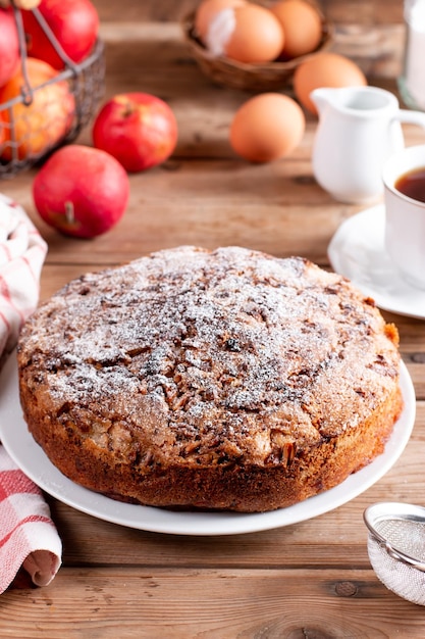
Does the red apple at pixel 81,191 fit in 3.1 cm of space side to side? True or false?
False
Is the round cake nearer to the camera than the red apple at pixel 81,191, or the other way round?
The round cake
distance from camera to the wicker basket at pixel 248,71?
102.0 cm
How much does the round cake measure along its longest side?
20.3 cm
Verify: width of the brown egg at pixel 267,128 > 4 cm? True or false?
True
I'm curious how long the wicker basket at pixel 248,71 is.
11.0 cm
